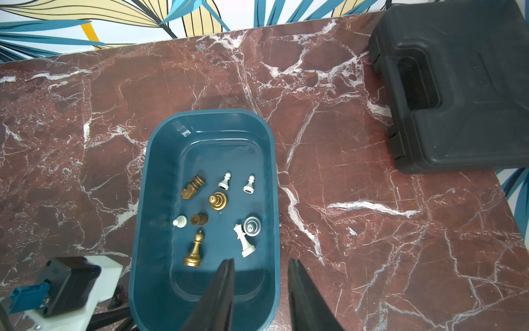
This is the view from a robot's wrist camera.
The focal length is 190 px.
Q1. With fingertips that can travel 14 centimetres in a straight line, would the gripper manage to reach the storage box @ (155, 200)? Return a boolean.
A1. false

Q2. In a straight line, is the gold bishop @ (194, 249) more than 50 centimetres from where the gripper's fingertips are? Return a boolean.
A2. false

